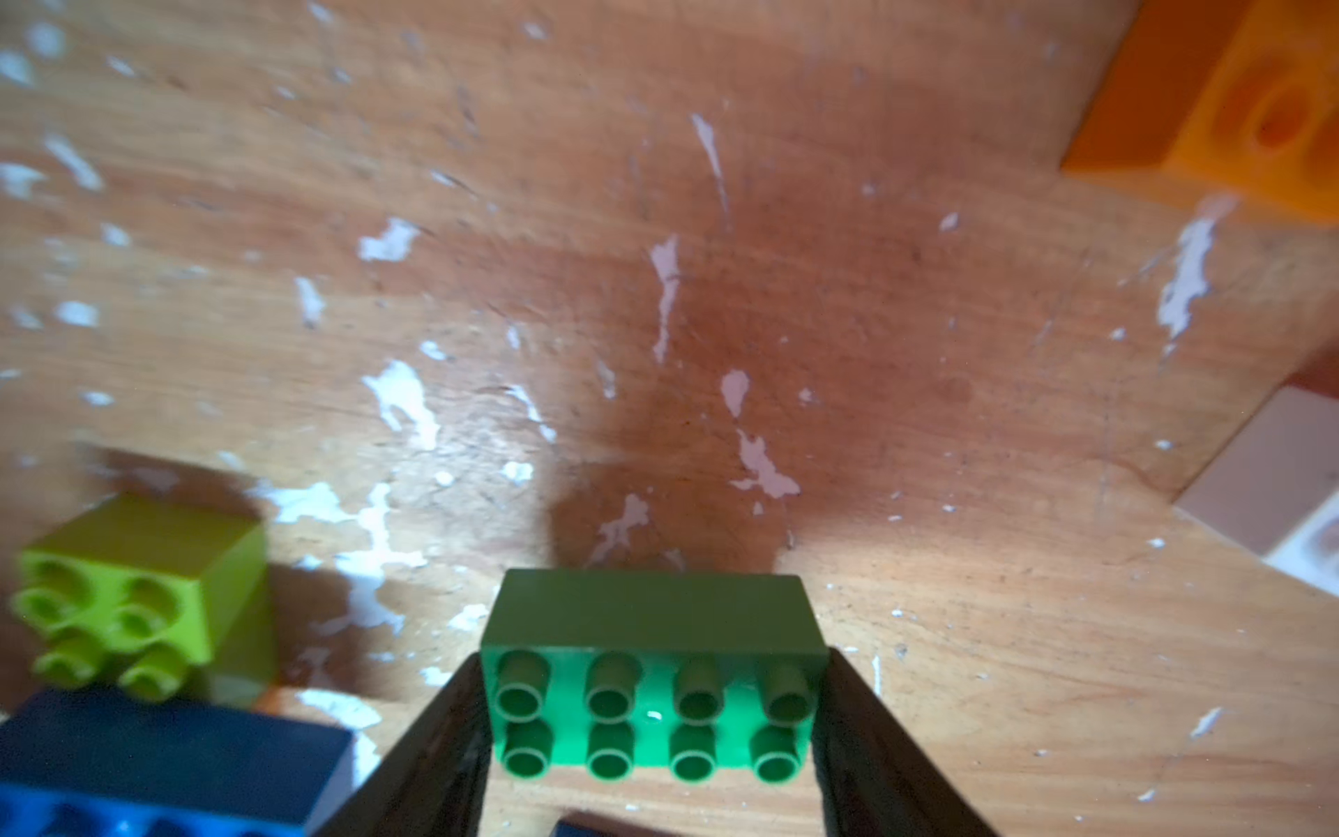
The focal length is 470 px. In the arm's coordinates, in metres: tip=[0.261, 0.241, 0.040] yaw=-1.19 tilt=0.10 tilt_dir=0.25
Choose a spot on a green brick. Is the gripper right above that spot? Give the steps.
Green brick: pixel (656, 652)
Spot straight below the gripper: (659, 677)
Offset right in the picture ≈ -0.001 m
Offset up in the picture ≈ 0.016 m
Picture right, in the arm's axes = (cos(yaw), sin(yaw)) = (cos(-1.19), sin(-1.19)) = (0.372, -0.928)
Picture up, in the arm's axes = (-sin(yaw), cos(yaw)) = (0.928, 0.372)
Move = offset right * picture right + offset up * picture up = -0.001 * (0.372, -0.928) + 0.016 * (0.928, 0.372) = (0.014, 0.007) m
New position = tip + move = (0.261, 0.241) + (0.014, 0.007) = (0.275, 0.248) m
Length of the move = sqrt(0.014^2 + 0.007^2) = 0.016 m
Lined up (within 0.02 m)? 0.016 < 0.02, so yes
